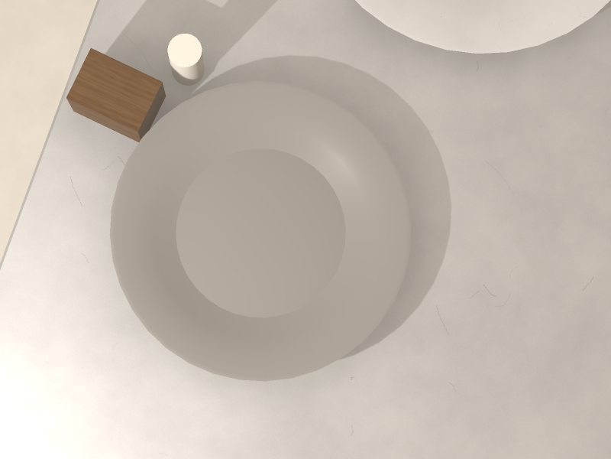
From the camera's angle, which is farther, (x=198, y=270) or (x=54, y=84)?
(x=54, y=84)

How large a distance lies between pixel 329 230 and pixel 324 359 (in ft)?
0.305

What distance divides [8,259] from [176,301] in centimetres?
12.1

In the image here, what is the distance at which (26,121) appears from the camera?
1977 mm

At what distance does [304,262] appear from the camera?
4.406 feet

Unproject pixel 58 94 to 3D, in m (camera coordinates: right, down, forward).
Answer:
(-0.255, -0.139, 1.981)

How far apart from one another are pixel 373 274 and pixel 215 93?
0.545 ft

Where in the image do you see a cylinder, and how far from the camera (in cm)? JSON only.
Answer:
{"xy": [186, 59], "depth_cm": 129.1}

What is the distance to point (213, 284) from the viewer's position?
4.395ft

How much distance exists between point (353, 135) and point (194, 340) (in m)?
0.180

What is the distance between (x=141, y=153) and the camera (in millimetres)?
1330

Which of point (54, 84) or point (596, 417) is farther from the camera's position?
point (54, 84)

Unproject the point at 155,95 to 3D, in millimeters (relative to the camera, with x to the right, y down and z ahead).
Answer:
(-102, -91, 1301)

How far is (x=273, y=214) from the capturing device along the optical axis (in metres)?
1.346

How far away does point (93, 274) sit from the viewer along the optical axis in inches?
52.83

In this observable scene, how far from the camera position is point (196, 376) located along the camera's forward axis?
4.384 feet

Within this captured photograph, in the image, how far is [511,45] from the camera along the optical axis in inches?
53.14
